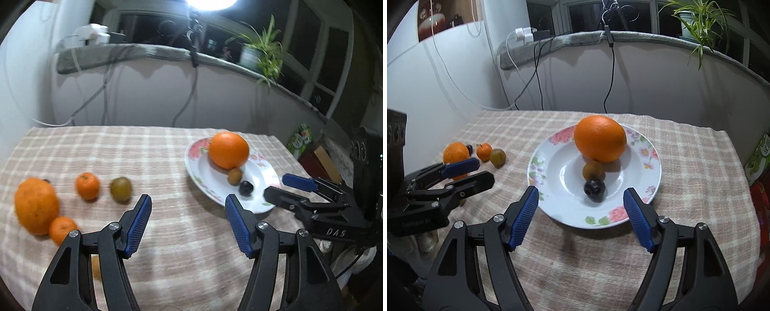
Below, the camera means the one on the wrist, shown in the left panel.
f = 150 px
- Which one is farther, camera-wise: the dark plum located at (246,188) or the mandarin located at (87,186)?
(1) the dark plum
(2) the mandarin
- 1
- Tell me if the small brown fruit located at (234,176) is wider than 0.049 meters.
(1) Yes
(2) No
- 2
